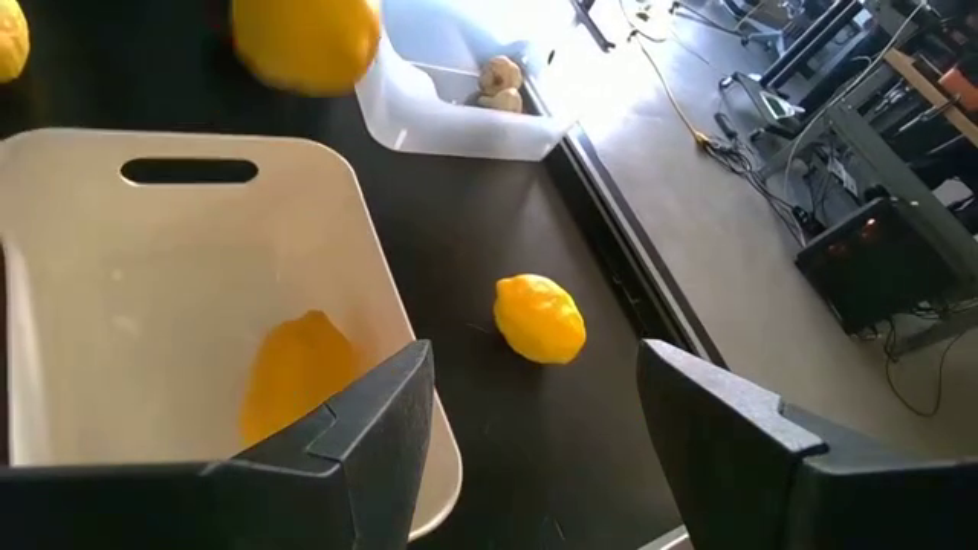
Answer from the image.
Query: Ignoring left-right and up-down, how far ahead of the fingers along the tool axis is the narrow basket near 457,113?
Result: That'd be 30.4 cm.
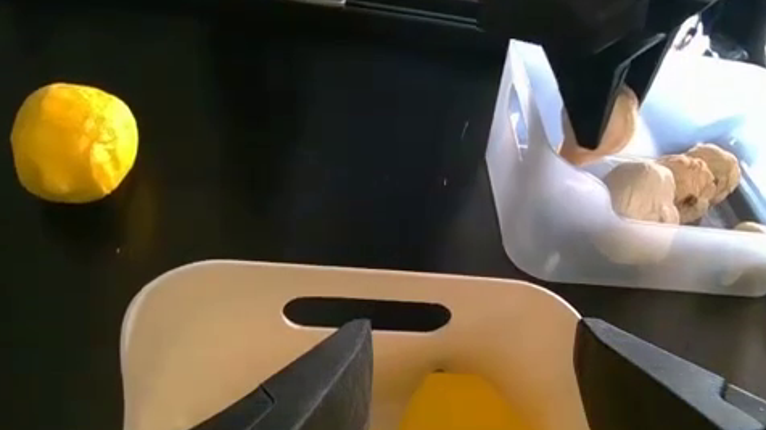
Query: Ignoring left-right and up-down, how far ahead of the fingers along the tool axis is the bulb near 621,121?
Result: That'd be 20.2 cm.
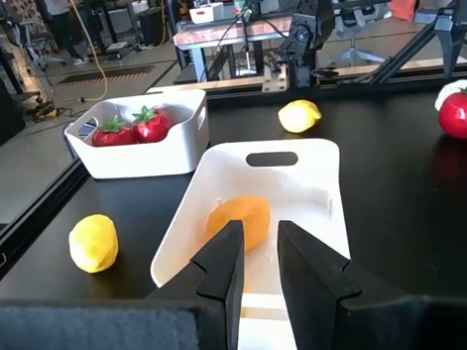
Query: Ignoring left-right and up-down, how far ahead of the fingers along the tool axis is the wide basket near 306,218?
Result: That'd be 22.2 cm.
